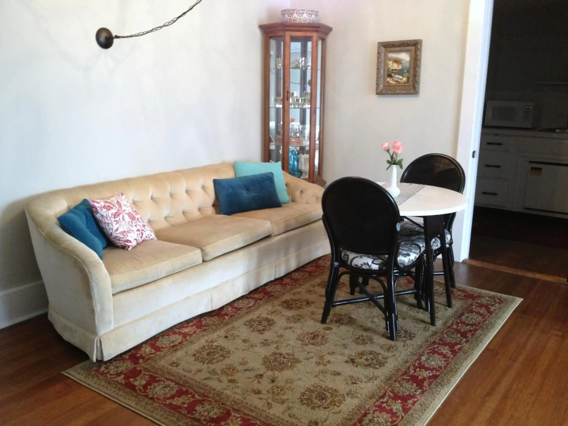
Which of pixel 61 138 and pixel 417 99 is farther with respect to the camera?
pixel 417 99

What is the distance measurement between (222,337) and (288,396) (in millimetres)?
663

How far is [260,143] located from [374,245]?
8.00 ft

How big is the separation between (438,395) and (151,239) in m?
1.90

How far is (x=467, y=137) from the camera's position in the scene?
393 cm

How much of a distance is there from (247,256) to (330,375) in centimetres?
113

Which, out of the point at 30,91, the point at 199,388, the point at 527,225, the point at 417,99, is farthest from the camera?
the point at 527,225

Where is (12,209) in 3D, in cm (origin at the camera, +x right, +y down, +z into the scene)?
(-163, -2, 294)

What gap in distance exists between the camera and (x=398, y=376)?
2.40 metres

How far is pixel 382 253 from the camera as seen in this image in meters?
2.62

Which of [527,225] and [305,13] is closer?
[305,13]

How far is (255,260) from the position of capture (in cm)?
337

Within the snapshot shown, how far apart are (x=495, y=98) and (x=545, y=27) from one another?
0.95 m

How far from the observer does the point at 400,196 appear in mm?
2982

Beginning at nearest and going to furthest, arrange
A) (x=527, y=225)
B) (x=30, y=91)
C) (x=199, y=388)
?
(x=199, y=388), (x=30, y=91), (x=527, y=225)

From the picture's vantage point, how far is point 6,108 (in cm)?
282

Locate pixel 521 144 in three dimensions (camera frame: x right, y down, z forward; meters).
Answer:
(2.71, -0.79, 5.59)

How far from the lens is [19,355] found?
8.57 feet

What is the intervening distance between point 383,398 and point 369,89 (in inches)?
118

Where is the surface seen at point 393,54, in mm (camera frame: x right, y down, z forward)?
(946, -1371, 4230)

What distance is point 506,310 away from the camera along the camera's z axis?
3.14 metres

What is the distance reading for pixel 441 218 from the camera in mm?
2852

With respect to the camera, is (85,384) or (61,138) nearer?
(85,384)
